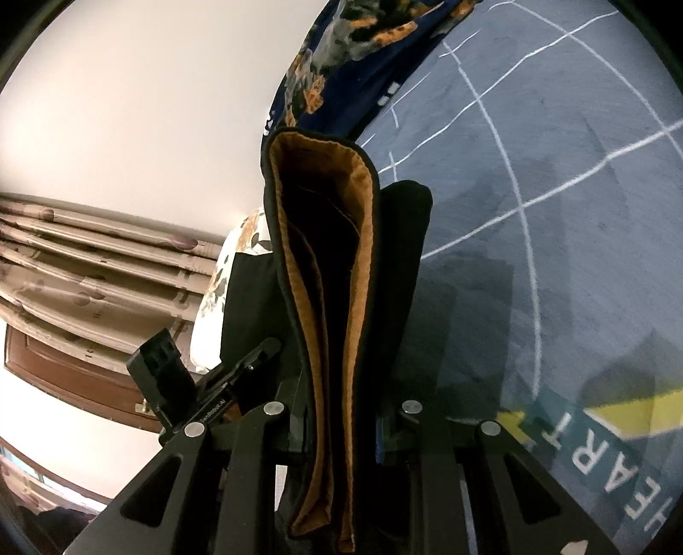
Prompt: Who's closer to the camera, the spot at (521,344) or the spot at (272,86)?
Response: Of the spot at (521,344) and the spot at (272,86), the lower depth value goes to the spot at (521,344).

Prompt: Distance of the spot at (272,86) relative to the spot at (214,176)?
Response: The Euclidean distance from the spot at (214,176) to the spot at (272,86) measures 42.4 centimetres.

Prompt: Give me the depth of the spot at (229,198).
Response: From the viewpoint of this photo, the spot at (229,198) is 90.3 centimetres away.

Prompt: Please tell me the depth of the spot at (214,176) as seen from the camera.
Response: Along the camera's viewing axis, the spot at (214,176) is 77.7 centimetres out.

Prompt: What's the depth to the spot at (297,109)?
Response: From where the picture was taken, the spot at (297,109) is about 39.8 centimetres away.

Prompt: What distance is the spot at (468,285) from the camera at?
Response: Looking through the camera, the spot at (468,285) is about 15.9 centimetres away.

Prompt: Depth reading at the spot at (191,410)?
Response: From the look of it, the spot at (191,410) is 20.5 centimetres from the camera.

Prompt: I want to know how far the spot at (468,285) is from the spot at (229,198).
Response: The estimated distance from the spot at (229,198) to the spot at (468,285) is 96.6 centimetres.

